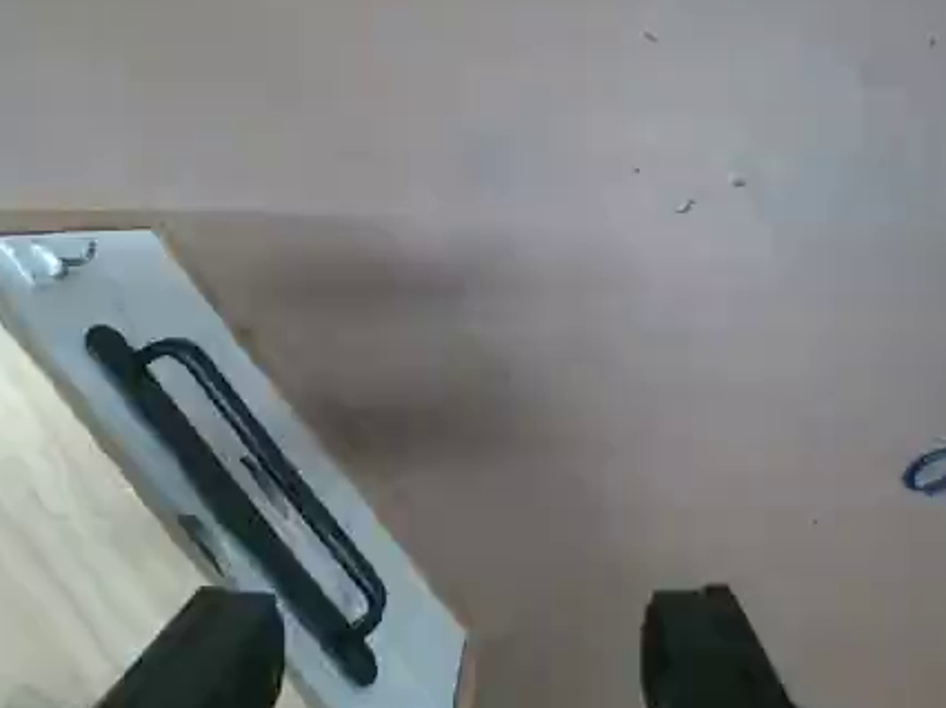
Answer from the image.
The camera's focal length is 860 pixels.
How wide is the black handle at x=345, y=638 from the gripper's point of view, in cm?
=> Approx. 4.0 centimetres.
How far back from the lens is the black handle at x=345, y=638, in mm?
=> Approx. 398 millimetres.
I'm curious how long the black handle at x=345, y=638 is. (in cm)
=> Approx. 16.8 centimetres.
